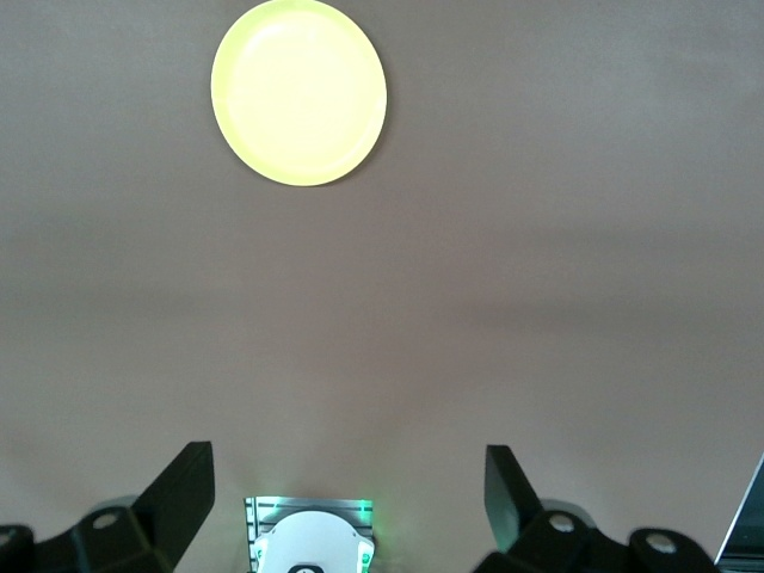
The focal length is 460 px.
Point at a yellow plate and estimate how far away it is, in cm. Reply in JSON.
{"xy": [299, 76], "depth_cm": 49.6}
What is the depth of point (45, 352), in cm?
61.1
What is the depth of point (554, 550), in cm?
9.5
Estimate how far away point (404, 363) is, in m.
0.621
